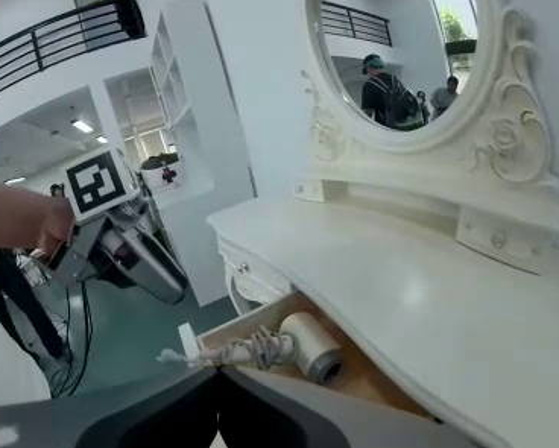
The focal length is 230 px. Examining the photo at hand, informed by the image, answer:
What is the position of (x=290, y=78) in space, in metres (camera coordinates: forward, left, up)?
(0.841, -0.063, 0.556)

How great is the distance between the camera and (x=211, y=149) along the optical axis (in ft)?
4.407

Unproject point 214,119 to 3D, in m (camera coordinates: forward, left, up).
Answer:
(1.313, 0.362, 0.642)

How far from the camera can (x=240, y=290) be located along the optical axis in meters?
0.760

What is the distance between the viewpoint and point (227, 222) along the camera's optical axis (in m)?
0.758

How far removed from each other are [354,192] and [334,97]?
290 millimetres

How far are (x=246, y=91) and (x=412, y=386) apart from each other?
1.355m

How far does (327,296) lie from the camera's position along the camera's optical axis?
0.351 meters

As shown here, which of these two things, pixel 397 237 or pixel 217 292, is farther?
pixel 217 292

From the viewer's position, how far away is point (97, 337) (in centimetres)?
126.5

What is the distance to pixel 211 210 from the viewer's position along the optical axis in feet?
4.674

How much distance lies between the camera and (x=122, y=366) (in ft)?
3.407

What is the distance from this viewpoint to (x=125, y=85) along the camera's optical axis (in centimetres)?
303.1

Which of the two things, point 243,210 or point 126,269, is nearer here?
point 126,269

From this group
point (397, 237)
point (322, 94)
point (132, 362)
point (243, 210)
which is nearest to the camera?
point (397, 237)

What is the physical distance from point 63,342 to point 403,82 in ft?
8.328

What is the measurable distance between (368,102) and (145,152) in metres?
4.501

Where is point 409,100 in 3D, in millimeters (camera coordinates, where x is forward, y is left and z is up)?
(552, -336, 312)

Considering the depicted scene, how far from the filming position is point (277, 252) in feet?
1.666

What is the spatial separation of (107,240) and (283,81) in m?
0.935

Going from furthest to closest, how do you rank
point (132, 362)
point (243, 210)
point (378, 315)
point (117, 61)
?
point (117, 61) → point (132, 362) → point (243, 210) → point (378, 315)

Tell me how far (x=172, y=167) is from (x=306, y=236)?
2.221 metres

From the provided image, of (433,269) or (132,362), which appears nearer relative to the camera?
(433,269)
